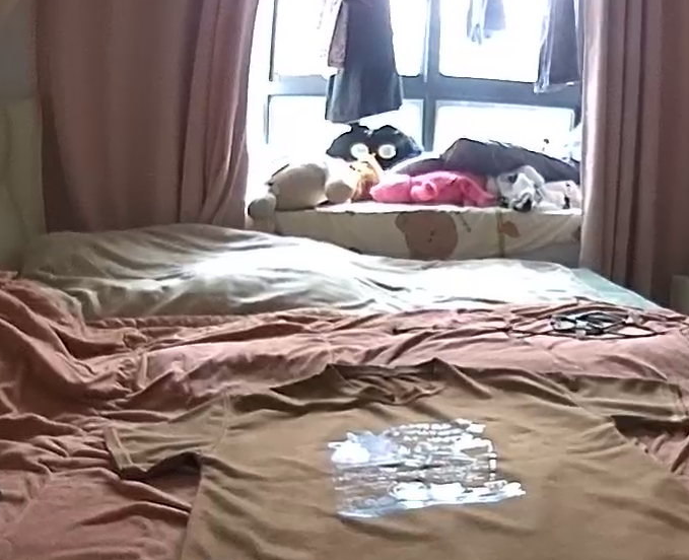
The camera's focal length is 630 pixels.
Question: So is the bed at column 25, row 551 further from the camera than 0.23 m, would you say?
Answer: yes

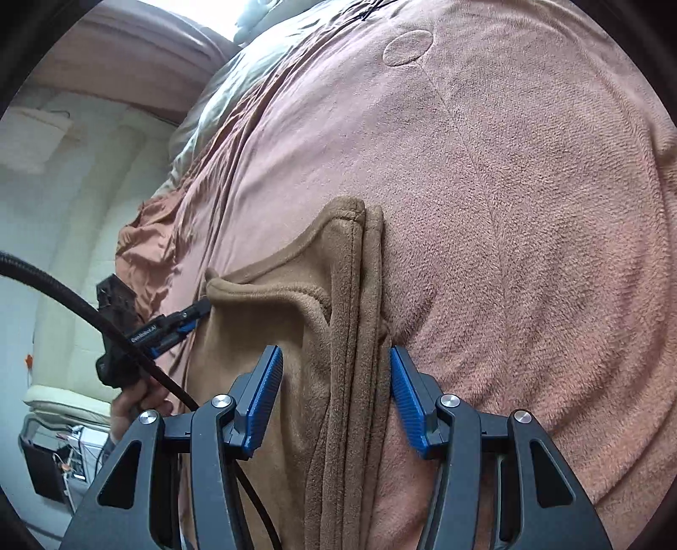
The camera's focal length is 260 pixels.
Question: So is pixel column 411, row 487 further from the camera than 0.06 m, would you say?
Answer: yes

